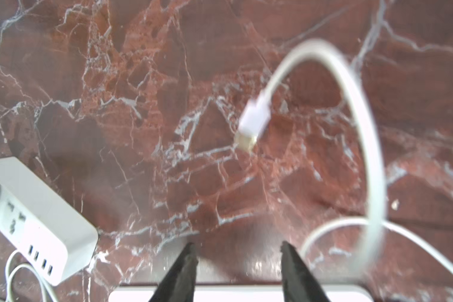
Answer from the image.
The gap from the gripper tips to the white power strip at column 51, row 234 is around 21 centimetres.
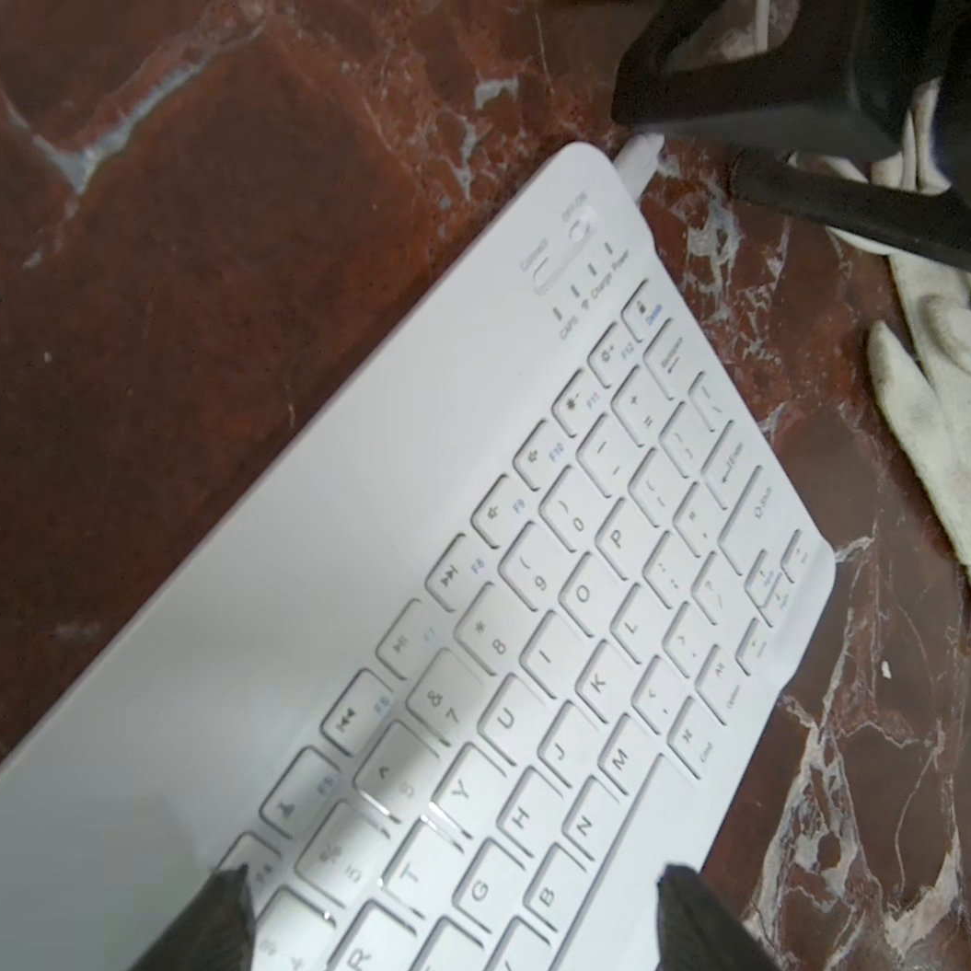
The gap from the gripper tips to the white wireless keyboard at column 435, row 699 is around 4 centimetres.
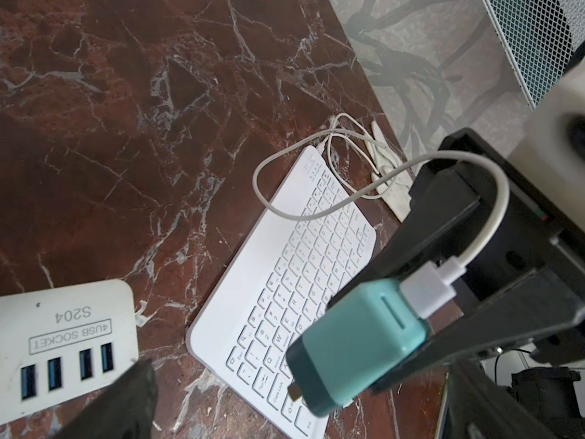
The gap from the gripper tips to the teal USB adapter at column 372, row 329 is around 3 centimetres.
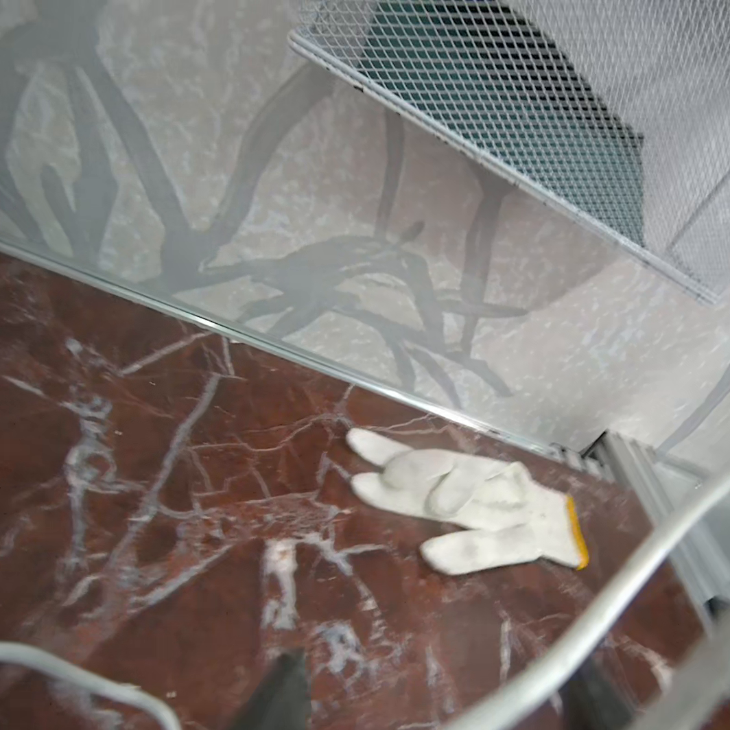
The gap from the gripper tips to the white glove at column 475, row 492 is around 28 centimetres.
